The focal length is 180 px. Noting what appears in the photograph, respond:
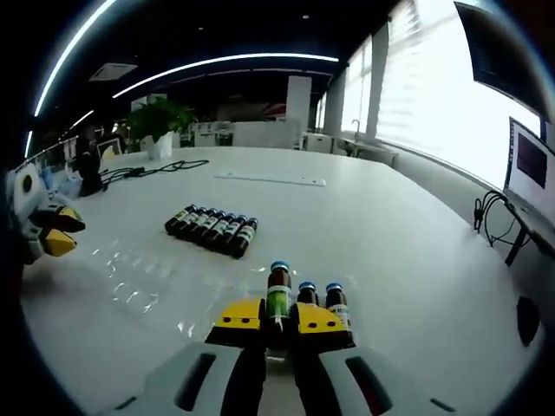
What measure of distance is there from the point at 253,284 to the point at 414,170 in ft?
5.262

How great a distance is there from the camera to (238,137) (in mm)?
1288

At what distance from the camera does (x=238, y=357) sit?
0.171ft

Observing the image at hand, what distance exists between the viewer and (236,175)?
0.482 metres

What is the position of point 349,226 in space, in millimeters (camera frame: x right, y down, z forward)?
(104, 21, 282)

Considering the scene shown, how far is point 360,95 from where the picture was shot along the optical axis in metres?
2.542

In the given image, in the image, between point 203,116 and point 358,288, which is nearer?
point 358,288

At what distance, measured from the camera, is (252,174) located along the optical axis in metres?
0.501

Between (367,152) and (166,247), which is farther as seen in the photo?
(367,152)

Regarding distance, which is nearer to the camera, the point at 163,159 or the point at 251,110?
the point at 163,159

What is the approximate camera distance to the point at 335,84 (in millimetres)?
4075

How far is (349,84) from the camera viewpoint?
3021 millimetres

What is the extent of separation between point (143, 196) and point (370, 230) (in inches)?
18.97

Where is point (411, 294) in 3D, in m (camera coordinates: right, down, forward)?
(0.142, 0.090, 0.155)

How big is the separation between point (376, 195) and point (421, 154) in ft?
4.030

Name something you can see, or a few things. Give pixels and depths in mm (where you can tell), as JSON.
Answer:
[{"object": "white table", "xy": [390, 234], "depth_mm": 266}, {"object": "potted plant", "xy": [160, 123], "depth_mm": 610}, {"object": "black mouse", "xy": [525, 317]}, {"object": "clear plastic box", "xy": [130, 279]}, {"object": "small brown medicine bottle", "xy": [278, 290], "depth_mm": 111}]

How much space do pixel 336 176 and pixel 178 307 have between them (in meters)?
0.530

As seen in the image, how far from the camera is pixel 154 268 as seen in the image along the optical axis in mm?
166
